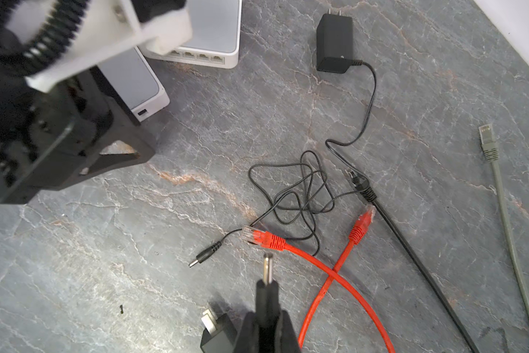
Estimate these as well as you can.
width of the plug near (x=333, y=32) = 0.039 m.
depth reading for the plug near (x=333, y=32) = 0.265 m.
